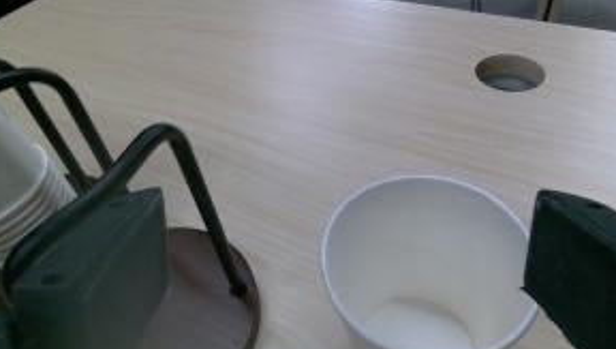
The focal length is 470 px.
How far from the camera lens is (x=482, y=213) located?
0.174m

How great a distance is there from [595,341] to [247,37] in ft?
1.316

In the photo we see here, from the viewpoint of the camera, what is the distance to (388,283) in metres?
0.221

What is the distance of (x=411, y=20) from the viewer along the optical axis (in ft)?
1.374

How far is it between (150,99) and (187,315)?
214 millimetres

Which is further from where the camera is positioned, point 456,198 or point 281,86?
point 281,86

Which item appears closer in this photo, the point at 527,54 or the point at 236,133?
the point at 236,133

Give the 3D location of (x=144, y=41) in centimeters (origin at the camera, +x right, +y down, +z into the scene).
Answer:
(-15.9, -12.9, 45.3)

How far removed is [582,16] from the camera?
56.77 inches

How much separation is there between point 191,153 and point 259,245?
0.114m

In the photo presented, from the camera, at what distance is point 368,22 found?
0.424 meters

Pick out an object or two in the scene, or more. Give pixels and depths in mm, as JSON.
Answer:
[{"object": "upright paper cup", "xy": [430, 290], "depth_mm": 223}]

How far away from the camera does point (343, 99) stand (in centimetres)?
34.9

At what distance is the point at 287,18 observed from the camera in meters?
0.449

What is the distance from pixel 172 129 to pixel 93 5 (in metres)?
0.467

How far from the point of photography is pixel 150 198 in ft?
0.299

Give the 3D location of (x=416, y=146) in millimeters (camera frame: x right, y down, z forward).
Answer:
(70, -18, 304)
